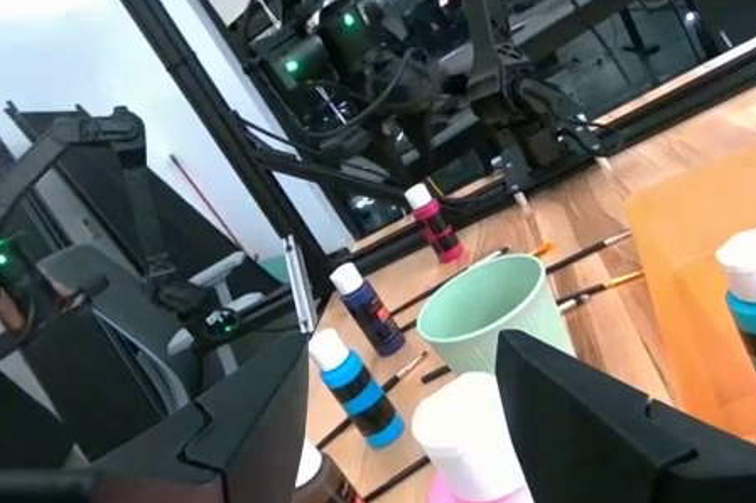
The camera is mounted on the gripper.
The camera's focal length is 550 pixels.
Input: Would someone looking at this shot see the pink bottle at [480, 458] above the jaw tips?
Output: no
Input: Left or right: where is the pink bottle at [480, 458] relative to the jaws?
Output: right
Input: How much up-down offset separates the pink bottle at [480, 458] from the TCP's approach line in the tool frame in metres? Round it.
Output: 0.04 down
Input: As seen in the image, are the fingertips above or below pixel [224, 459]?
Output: above
